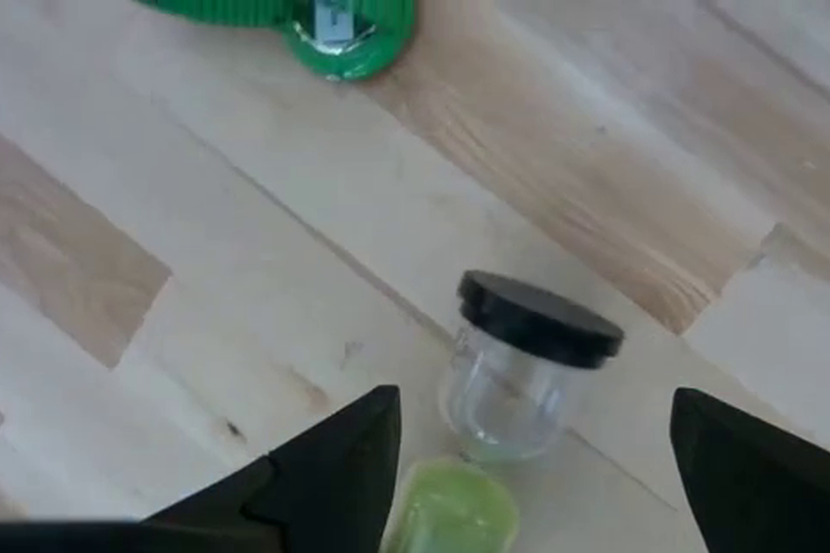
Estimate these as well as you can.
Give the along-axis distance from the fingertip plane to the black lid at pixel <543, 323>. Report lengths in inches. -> 1in from the fingertips.
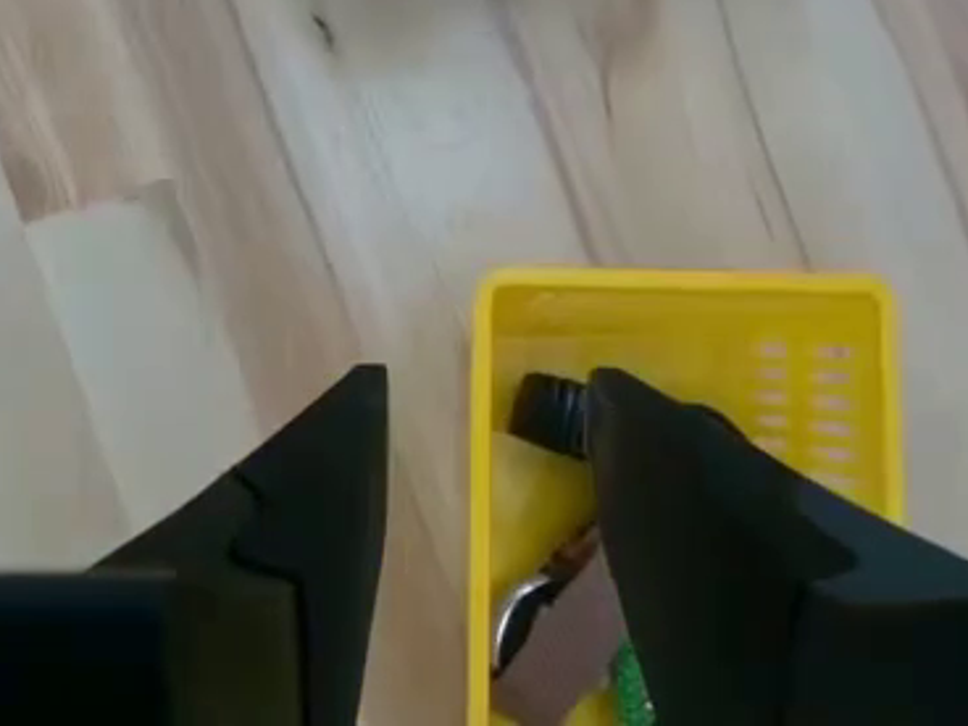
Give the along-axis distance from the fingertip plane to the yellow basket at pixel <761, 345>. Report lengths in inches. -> 5in from the fingertips.
